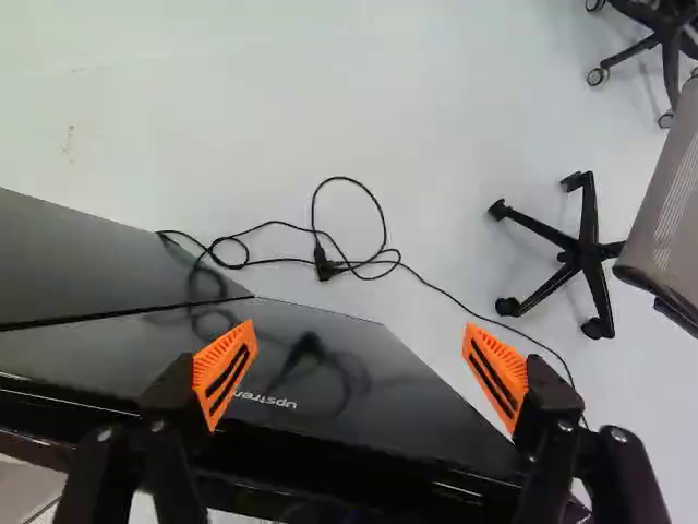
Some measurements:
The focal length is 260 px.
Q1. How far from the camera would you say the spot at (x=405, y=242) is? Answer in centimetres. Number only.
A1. 99.2

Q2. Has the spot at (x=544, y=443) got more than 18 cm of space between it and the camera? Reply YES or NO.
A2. NO

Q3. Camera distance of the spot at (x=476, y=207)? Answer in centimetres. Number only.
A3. 102.3

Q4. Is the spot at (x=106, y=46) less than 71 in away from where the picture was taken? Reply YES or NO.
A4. YES

